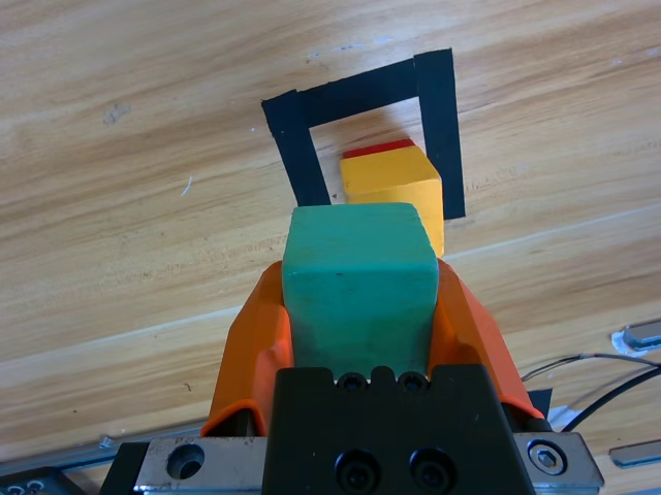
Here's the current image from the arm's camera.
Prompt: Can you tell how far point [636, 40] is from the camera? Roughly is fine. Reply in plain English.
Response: The camera is 210mm from point [636, 40].

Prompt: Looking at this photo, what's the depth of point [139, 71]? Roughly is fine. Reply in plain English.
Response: Approximately 205mm.

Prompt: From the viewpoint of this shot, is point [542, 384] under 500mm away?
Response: yep

